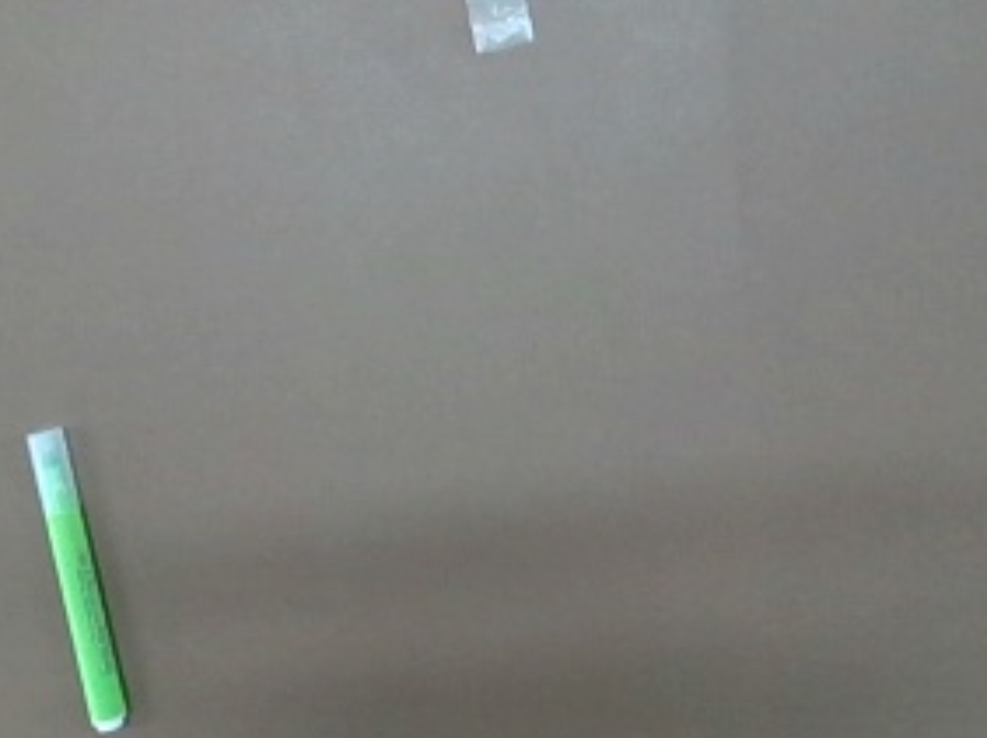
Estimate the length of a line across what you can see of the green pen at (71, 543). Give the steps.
True size ~ 13.2 cm
Edge pixels: (45, 428), (113, 729)
Size in the image = sqrt((113 - 45)**2 + (729 - 428)**2) = 309 px
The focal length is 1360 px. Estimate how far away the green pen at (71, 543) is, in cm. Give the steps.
Depth = focal length * true size / size in the image = 1360 * 13.2 / 309 = 58.1 cm
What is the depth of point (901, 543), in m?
0.56
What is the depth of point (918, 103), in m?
0.55
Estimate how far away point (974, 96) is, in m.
0.55
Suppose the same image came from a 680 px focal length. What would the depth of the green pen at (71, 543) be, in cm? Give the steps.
Depth = focal length * true size / size in the image = 680 * 13.2 / 309 = 29.0 cm
